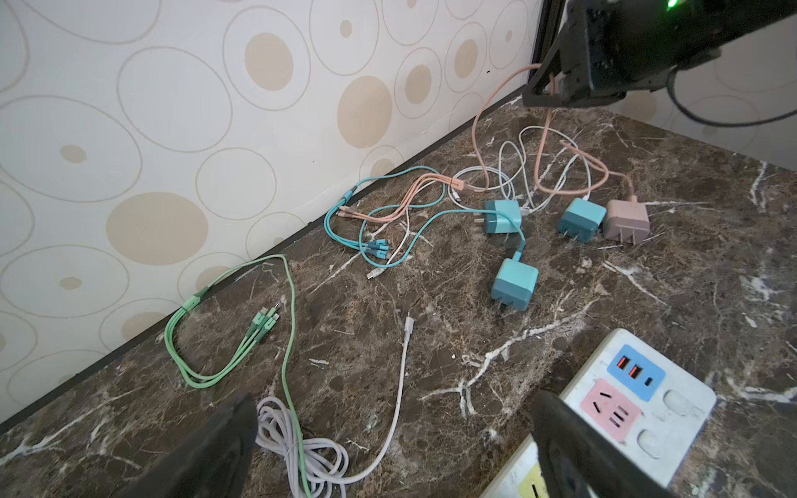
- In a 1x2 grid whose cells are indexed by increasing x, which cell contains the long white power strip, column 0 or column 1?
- column 1
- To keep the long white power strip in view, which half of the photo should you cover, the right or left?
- left
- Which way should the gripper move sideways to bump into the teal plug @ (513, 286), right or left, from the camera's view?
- right
